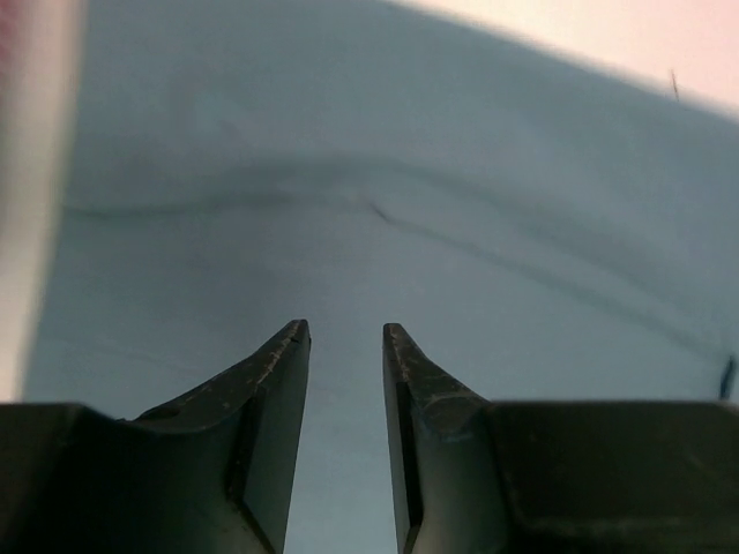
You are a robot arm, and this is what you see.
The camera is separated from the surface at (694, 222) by 26 cm.
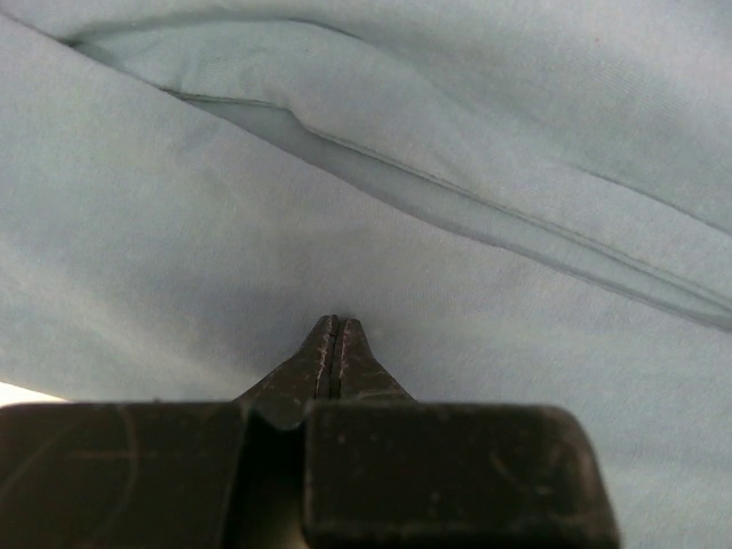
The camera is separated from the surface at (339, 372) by 10 cm.
